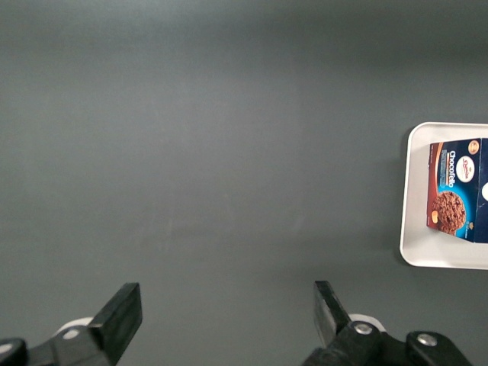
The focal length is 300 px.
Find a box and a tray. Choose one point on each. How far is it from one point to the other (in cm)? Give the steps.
Box: pixel (458, 163), depth ≈ 44.8 cm
Tray: pixel (425, 247), depth ≈ 53.7 cm
Offset in the image plane ≈ 14.6 cm
Depth offset = 53.7 - 44.8 = 8.9 cm
Total distance = √(offset in the image plane² + depth offset²) = √(14.6² + 8.9²) = 17.1 cm
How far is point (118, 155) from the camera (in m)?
0.535
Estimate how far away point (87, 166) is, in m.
0.537
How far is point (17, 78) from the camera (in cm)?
53.1
